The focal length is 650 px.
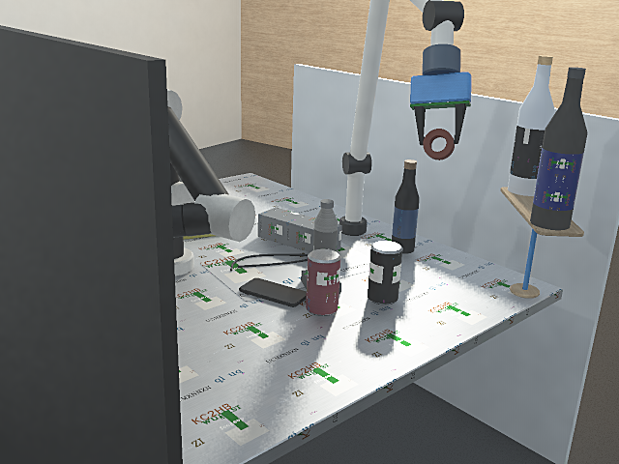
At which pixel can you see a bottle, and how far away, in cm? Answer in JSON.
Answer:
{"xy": [561, 159], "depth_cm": 119.9}

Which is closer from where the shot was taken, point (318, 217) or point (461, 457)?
point (318, 217)

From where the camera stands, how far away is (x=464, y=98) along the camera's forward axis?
1227 millimetres

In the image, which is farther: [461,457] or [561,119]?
[461,457]

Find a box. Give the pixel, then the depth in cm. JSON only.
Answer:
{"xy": [290, 228], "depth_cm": 162.9}

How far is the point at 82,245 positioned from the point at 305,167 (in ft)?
5.086

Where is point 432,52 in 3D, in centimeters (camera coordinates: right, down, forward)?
(23.5, -34.2, 123.8)

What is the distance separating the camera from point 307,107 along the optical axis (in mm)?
2279

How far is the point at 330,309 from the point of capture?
1.305 meters

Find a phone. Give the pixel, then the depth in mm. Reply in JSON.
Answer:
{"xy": [274, 292], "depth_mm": 1382}

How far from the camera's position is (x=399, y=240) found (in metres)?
1.623

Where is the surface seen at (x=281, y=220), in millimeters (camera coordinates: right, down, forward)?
(-69, -28, 1640)

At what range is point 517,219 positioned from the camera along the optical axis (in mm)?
1744

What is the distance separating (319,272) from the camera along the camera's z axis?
4.174ft

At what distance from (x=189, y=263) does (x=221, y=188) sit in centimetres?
31.9

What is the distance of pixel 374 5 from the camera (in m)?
1.471

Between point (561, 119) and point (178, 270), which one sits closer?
point (561, 119)

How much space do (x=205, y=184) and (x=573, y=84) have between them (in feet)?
2.278

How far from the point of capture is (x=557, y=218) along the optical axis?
1.238 meters

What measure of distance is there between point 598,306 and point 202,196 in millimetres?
1047
